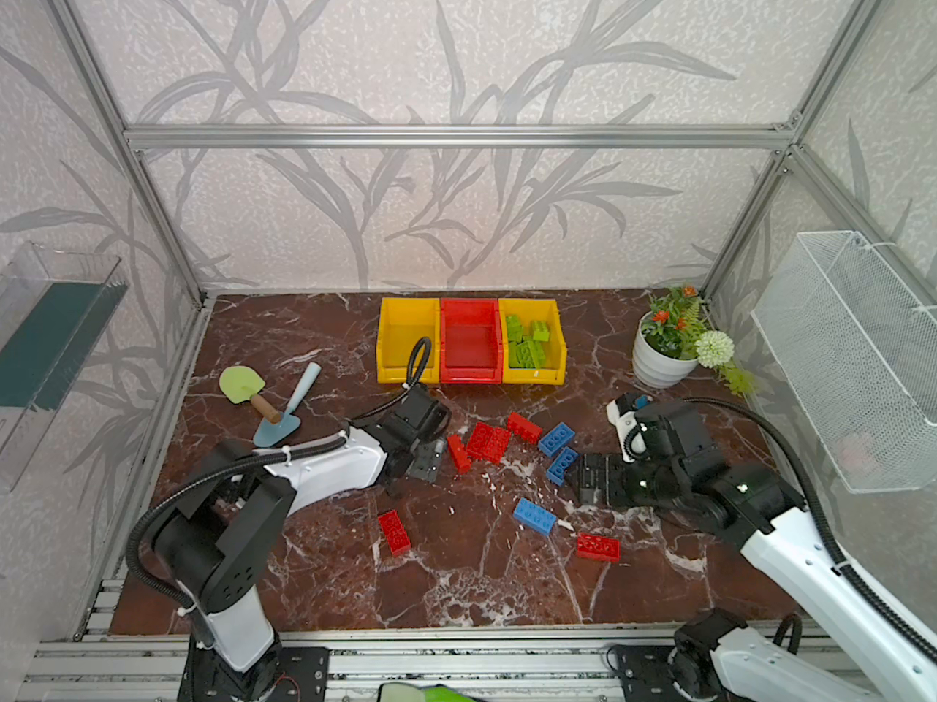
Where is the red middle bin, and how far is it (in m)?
(471, 331), 1.194 m
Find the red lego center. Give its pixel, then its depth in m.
(487, 442), 0.968 m
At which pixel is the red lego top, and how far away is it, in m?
(520, 425), 0.986 m
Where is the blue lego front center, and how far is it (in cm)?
(534, 516), 88.6 cm
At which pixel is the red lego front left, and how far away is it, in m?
(392, 524), 0.873 m
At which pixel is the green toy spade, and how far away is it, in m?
(238, 383), 1.074 m
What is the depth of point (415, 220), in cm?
113.0
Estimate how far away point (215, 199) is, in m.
1.08
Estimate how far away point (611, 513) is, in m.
0.91
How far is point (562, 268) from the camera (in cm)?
123.4
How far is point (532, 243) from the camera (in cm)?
118.1
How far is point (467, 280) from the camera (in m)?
1.25
